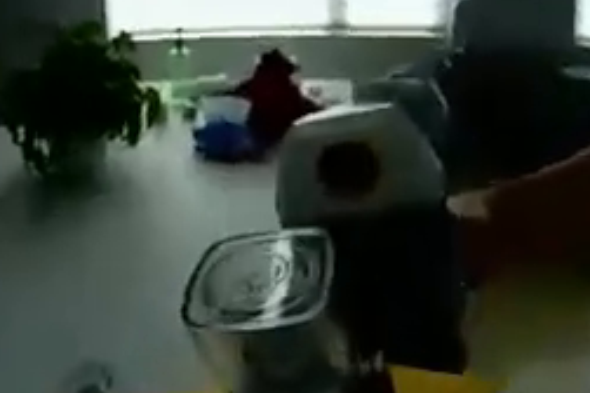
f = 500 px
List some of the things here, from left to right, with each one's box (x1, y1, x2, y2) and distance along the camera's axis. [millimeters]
1. green potted plant: [0, 21, 165, 179], 971 mm
2. blue plastic object: [193, 120, 259, 162], 1206 mm
3. red cloth object: [233, 49, 320, 146], 1274 mm

